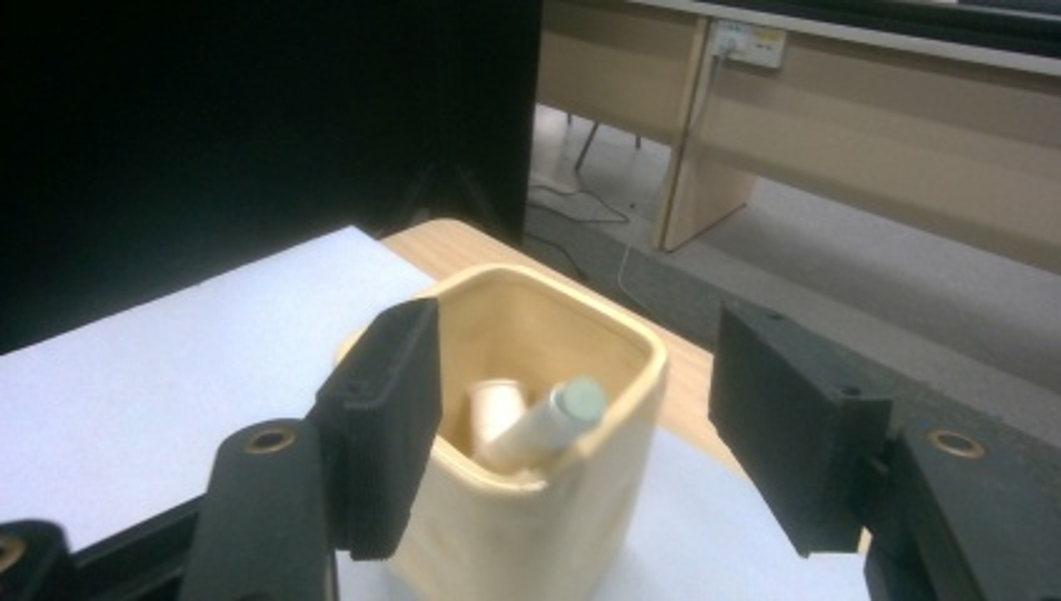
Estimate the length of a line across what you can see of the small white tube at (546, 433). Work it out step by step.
Actual size ≈ 1.1 cm
Edges: (529, 412), (559, 449)
Size in the image = sqrt((559 - 529)^2 + (449 - 412)^2) = 48 px
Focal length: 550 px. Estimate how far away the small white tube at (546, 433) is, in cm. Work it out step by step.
Distance from the camera = focal length * actual size / size in the image = 550 * 1.1 / 48 = 12.6 cm
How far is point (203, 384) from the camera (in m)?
0.300
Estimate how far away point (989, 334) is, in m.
1.503
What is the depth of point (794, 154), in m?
1.384
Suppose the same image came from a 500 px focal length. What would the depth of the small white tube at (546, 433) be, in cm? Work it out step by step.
Distance from the camera = focal length * actual size / size in the image = 500 * 1.1 / 48 = 11.5 cm
